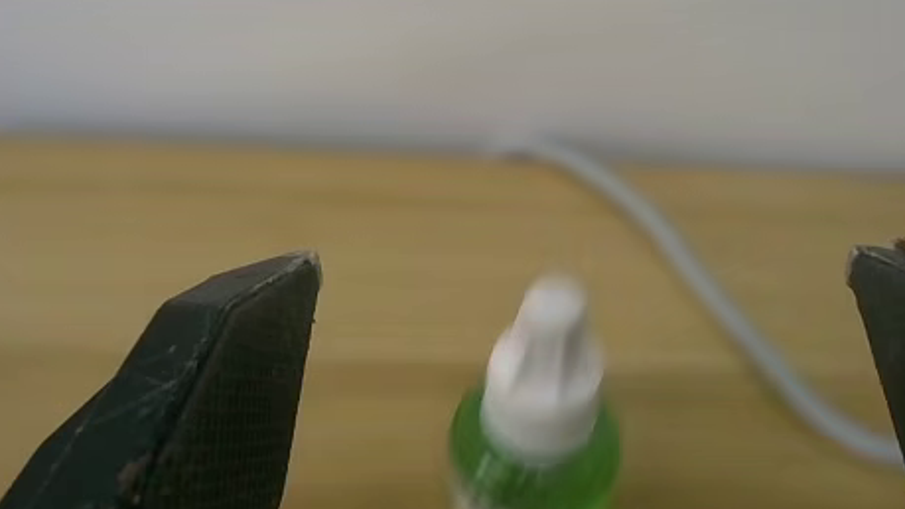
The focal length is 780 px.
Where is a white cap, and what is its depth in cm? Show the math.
Location: (539, 407)
Opposite edges: (538, 459), (548, 278)
Size in pixels = sqrt((548 - 538)^2 + (459 - 278)^2) = 181 px
Actual size: about 4.1 cm
Depth = focal length * actual size / size in pixels = 780 * 4.1 / 181 = 17.7 cm
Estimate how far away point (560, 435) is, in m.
0.17
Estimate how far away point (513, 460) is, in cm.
17.7
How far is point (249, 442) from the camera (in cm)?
7.5
